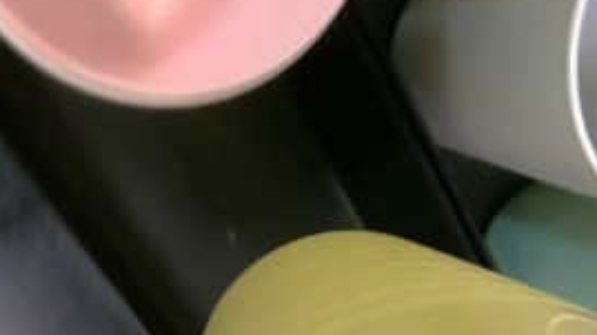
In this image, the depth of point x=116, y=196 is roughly 20.9 cm.
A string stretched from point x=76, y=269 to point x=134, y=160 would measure 3.7 cm.
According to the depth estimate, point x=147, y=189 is 21.3 cm from the camera.
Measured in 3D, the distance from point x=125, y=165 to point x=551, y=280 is 12.7 cm.
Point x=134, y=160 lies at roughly 21.0 cm from the camera.
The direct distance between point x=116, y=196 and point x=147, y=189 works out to 1.0 cm.
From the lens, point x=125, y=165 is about 20.9 cm away.
